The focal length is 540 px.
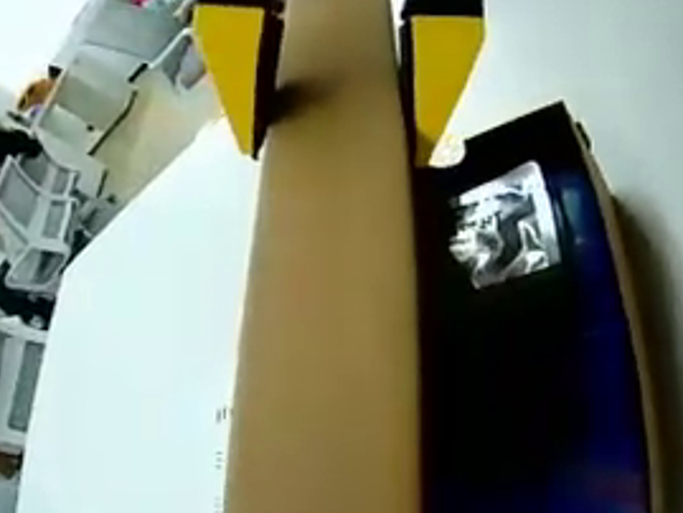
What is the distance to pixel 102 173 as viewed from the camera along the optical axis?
362.5cm

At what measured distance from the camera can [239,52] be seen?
14.4 centimetres

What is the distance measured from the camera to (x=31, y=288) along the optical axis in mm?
2318

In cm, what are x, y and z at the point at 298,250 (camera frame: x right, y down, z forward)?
(-1.1, -0.2, 13.3)

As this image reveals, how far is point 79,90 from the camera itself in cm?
388.2

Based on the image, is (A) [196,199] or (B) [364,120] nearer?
(B) [364,120]

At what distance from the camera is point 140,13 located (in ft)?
7.50

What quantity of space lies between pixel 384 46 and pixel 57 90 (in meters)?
4.46

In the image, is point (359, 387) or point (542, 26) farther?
point (542, 26)

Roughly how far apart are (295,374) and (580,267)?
0.19m

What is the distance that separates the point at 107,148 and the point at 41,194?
1565mm

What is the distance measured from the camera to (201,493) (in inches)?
17.26

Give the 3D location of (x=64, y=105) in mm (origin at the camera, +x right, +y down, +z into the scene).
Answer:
(-2245, -1316, 3895)

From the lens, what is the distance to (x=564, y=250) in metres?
0.26

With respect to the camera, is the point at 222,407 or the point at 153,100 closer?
the point at 222,407

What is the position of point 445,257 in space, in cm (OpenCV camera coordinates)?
(5.9, 0.0, 30.1)

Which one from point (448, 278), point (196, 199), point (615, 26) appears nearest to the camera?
point (448, 278)

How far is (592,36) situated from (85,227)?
3341 millimetres

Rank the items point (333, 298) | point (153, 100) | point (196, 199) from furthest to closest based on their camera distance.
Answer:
point (153, 100), point (196, 199), point (333, 298)

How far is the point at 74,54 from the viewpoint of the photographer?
3.75 metres

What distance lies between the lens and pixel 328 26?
18.8 centimetres

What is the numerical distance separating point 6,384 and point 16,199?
98.2 centimetres

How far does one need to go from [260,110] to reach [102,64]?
4461mm
